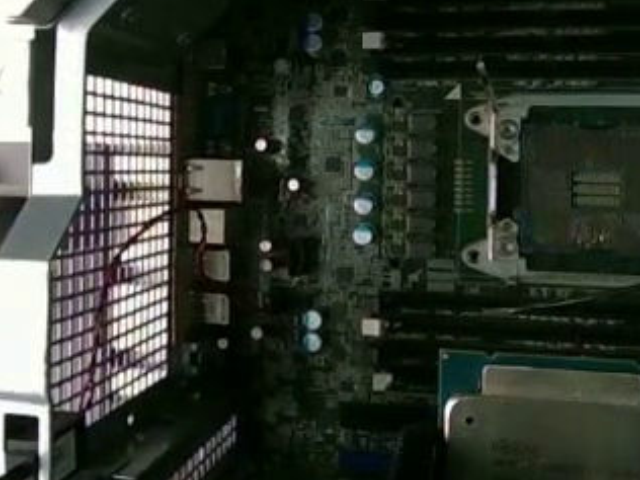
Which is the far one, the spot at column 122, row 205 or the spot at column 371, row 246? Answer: spot at column 371, row 246
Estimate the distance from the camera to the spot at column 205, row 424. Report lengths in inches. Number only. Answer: 12.3
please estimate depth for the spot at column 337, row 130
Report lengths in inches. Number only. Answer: 13.1
